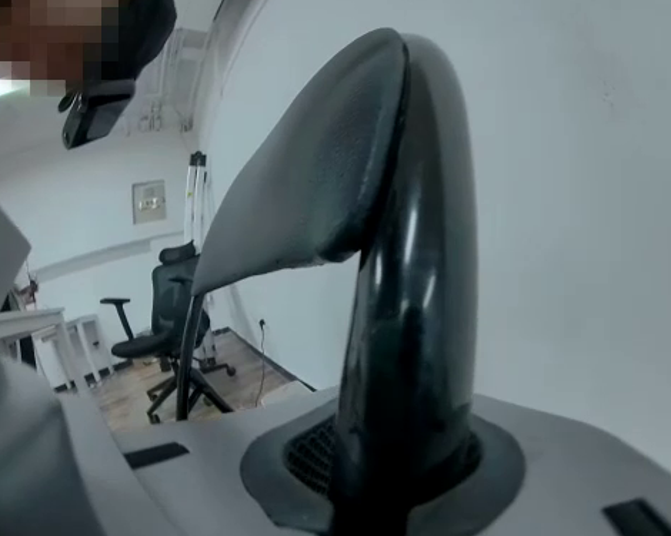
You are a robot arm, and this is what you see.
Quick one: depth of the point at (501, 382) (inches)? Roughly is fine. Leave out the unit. 11
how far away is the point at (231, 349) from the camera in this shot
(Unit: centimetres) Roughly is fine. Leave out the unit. 209
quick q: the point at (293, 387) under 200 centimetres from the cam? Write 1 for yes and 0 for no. 1
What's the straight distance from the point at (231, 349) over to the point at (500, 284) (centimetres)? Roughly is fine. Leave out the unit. 238
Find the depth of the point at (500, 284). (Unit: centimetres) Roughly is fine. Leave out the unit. 26
